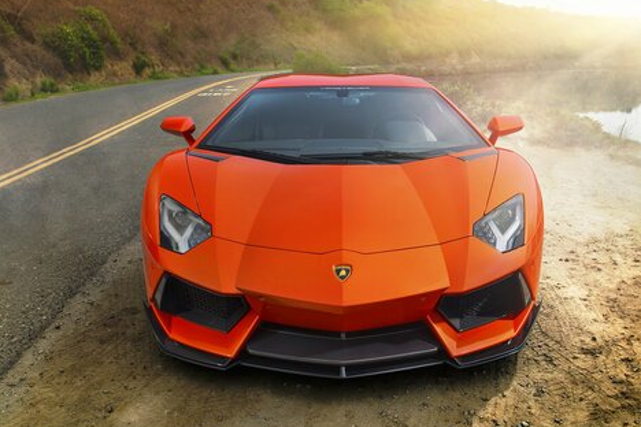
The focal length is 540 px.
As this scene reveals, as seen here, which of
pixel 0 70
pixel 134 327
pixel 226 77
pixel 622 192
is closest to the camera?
pixel 134 327

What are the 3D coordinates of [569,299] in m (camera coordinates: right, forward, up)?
(1.57, 3.38, -0.54)

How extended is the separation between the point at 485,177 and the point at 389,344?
3.71 ft

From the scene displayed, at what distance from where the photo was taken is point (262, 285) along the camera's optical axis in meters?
2.34

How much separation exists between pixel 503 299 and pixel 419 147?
1.19 metres

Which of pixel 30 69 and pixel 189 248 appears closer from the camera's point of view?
pixel 189 248

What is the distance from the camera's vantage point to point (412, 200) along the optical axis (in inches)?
106

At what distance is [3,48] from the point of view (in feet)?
67.2

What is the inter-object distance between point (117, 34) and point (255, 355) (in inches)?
1172

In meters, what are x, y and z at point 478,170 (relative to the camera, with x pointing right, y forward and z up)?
(0.87, 2.97, 0.24)

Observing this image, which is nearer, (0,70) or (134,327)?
(134,327)

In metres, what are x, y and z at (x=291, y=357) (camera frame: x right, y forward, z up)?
(-0.12, 2.28, -0.60)

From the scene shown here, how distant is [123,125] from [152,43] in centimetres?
2347

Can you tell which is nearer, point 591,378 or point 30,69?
point 591,378

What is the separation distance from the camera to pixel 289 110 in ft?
12.3

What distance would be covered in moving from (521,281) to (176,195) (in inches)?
70.7

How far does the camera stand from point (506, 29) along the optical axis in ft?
243

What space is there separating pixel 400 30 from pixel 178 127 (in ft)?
182

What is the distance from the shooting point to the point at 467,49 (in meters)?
60.9

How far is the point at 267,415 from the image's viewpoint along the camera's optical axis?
2.37m

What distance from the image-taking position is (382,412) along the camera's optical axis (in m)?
2.36

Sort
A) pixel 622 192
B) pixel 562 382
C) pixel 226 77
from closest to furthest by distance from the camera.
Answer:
pixel 562 382, pixel 622 192, pixel 226 77

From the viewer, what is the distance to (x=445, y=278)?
7.69 ft
